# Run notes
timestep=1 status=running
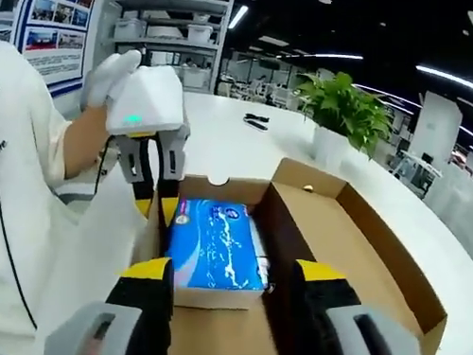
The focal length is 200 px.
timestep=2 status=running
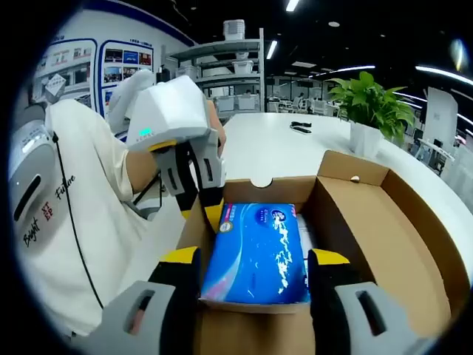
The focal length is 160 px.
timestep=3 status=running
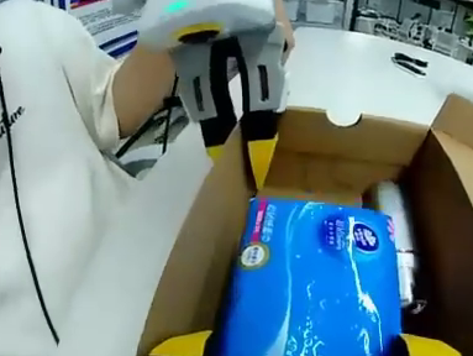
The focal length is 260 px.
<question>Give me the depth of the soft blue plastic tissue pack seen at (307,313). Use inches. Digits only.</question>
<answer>4</answer>
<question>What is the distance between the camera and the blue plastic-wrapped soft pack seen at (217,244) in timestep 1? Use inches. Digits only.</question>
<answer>8</answer>
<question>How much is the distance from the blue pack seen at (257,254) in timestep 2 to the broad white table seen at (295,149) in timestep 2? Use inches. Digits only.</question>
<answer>19</answer>
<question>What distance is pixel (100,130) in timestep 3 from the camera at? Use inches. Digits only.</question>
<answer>12</answer>
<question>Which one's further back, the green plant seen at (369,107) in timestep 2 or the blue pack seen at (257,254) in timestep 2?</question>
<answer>green plant</answer>
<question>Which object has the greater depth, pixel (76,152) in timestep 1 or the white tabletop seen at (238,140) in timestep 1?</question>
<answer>white tabletop seen at (238,140) in timestep 1</answer>
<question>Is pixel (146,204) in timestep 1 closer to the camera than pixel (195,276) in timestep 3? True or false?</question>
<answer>false</answer>
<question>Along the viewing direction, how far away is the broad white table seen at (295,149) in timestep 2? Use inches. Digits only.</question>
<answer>22</answer>
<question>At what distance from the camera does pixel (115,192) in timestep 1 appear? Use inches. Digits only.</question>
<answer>12</answer>
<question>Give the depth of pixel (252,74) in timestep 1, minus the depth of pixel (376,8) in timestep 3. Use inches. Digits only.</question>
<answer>54</answer>
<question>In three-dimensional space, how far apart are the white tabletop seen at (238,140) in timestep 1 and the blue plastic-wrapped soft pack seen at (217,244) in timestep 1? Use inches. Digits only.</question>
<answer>21</answer>
